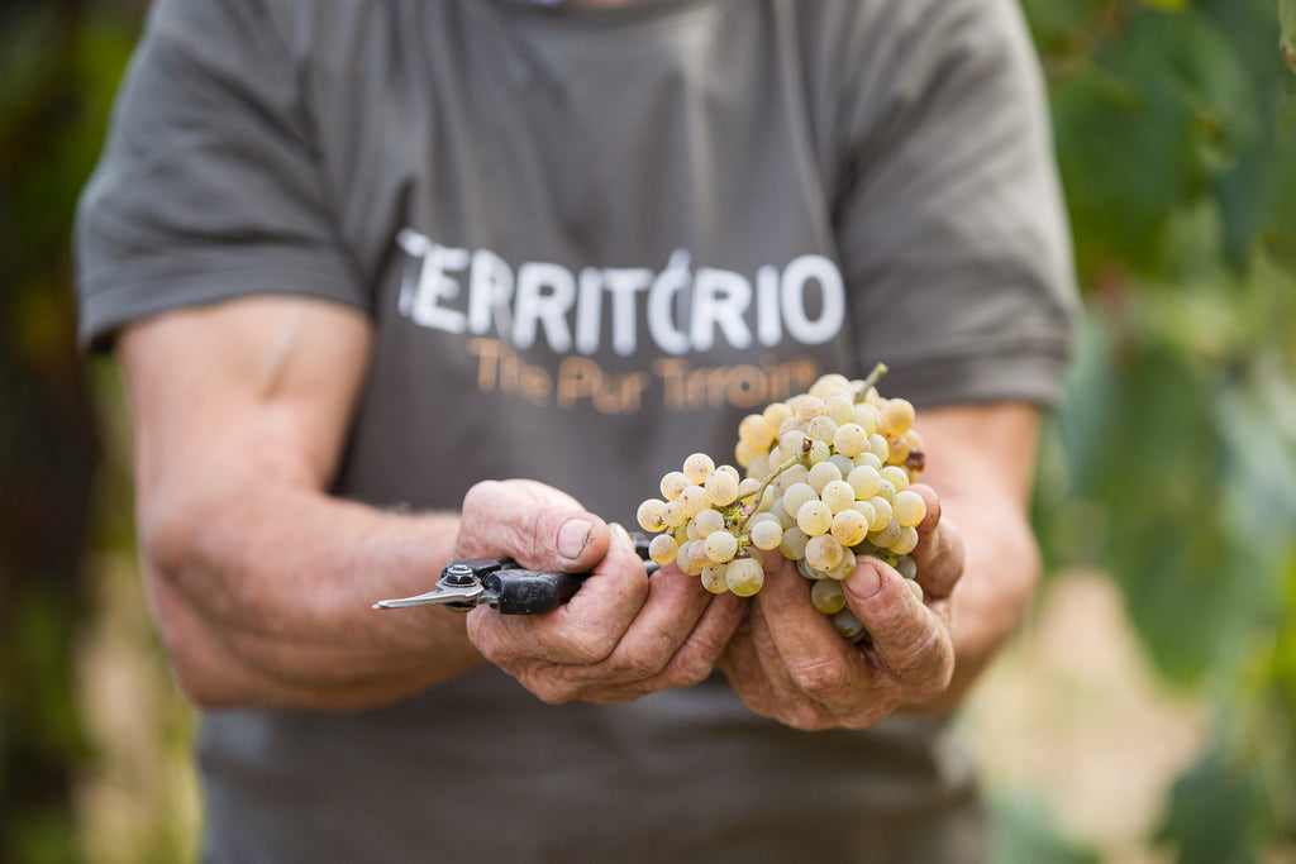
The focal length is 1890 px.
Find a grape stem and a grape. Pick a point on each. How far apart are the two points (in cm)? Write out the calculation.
Grape stem: pixel (771, 480), depth ~ 90.2 cm
Grape: pixel (799, 496), depth ~ 89.7 cm
Difference in the image plane ~ 1.5 cm
Depth difference = 90.2 - 89.7 = 0.5 cm
Distance = sqrt(difference in the image plane**2 + depth difference**2) = sqrt(1.5**2 + 0.5**2) = 1.6 cm
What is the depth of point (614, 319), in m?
1.26
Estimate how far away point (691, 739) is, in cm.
125.6
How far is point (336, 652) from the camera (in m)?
1.14
